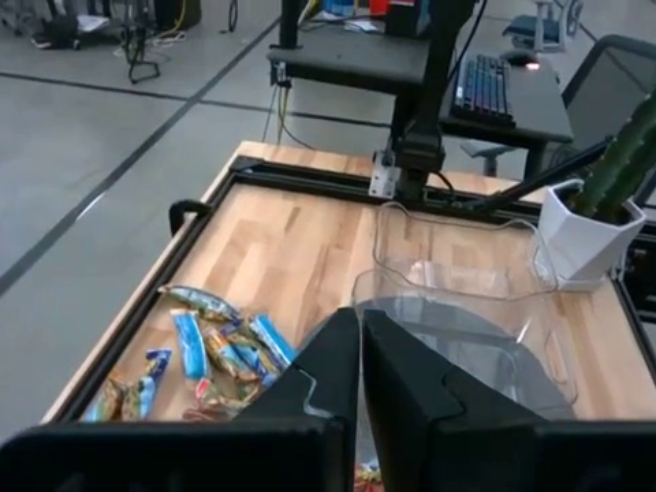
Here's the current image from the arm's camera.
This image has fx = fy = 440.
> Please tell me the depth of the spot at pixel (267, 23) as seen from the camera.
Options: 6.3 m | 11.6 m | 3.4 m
3.4 m
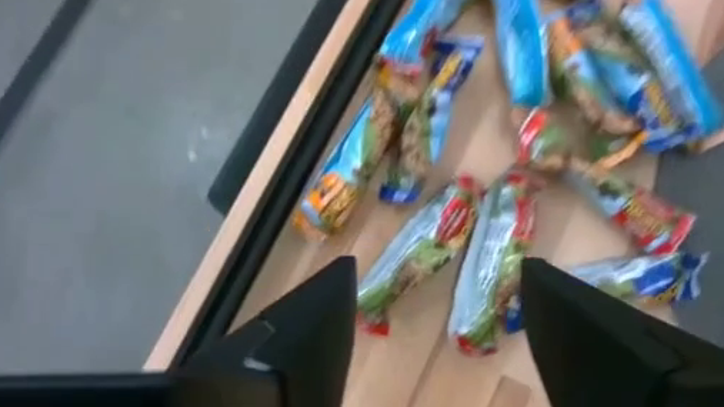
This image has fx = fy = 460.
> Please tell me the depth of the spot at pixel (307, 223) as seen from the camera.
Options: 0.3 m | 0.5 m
0.3 m
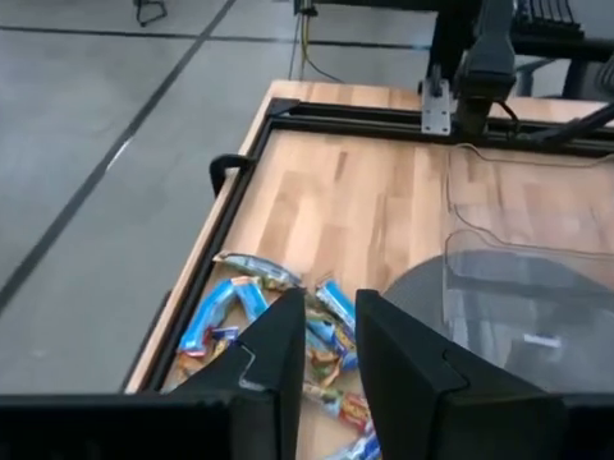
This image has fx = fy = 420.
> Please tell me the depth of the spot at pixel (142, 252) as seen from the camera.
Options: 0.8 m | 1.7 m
1.7 m
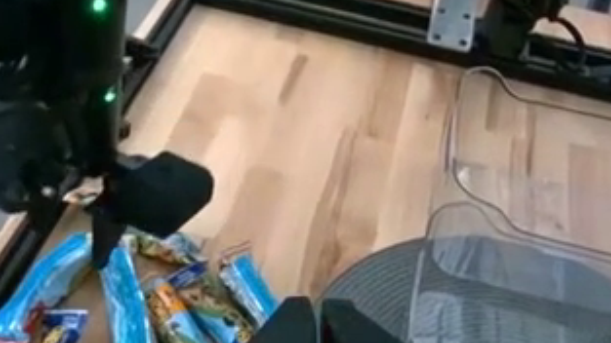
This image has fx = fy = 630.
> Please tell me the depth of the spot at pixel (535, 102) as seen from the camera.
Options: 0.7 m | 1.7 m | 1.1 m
0.7 m
